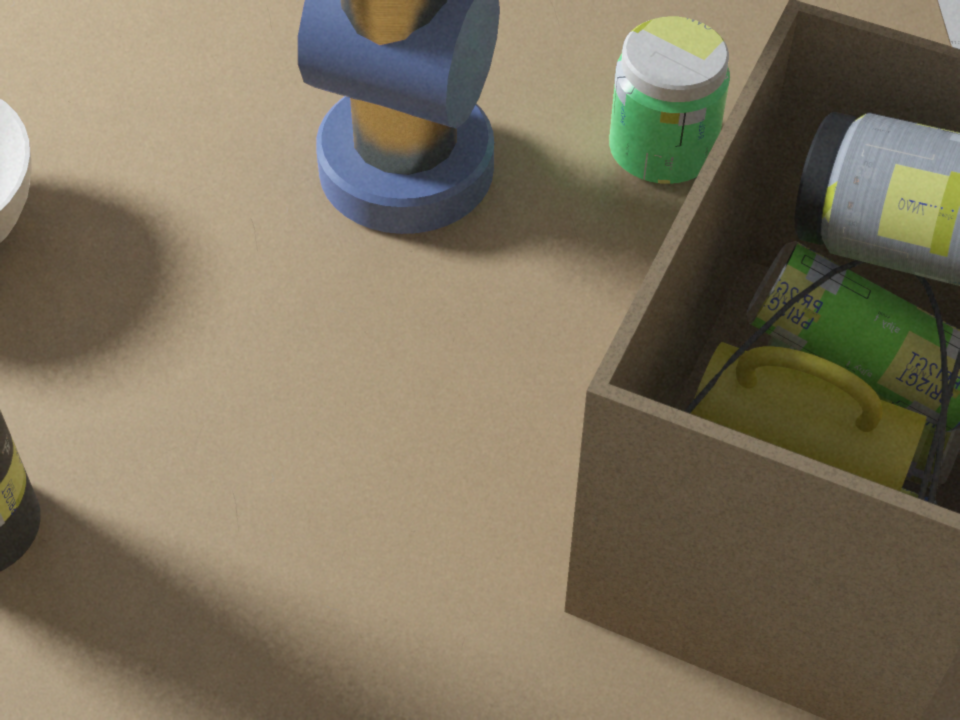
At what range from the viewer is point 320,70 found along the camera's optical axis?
100.2 centimetres

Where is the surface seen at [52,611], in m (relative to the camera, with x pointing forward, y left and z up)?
(0.915, 0.245, -0.144)

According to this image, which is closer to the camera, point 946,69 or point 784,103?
point 946,69

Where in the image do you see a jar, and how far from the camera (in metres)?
(668, 99), 1.047 metres

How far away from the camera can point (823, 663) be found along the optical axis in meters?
0.83

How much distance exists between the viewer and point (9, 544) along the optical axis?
36.20 inches

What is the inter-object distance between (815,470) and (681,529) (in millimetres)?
101

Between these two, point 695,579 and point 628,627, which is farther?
point 628,627

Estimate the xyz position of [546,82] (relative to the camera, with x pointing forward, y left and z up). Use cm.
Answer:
(117.5, -4.9, 20.4)

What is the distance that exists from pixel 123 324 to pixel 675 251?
1.358ft

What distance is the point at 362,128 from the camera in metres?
1.05

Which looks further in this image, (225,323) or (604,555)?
(225,323)

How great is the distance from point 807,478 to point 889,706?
0.621 ft

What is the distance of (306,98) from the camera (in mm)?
1164

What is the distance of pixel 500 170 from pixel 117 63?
0.30 meters

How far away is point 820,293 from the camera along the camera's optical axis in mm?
873

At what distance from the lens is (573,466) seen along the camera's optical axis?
97.5 cm

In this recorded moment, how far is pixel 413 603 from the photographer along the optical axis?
919mm
